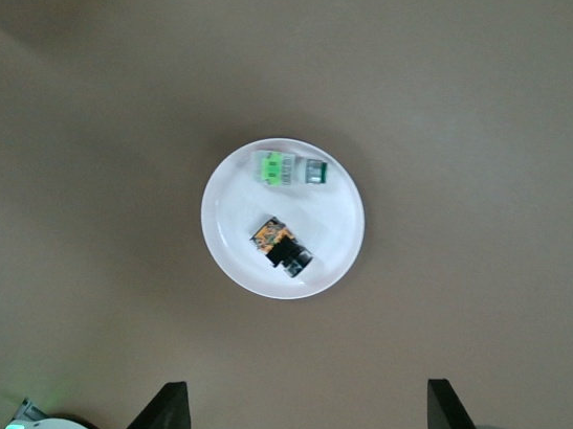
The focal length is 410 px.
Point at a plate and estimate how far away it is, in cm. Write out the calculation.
Location: (324, 215)
Edges: (201, 218), (364, 218)
Span in the image = 364 - 201 = 163 px
Physical span: about 18.4 cm
Depth = focal length * physical span / span in the image = 410 * 18.4 / 163 = 46.3 cm
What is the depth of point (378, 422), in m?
0.527
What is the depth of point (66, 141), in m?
0.466
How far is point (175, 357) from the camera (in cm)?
52.8
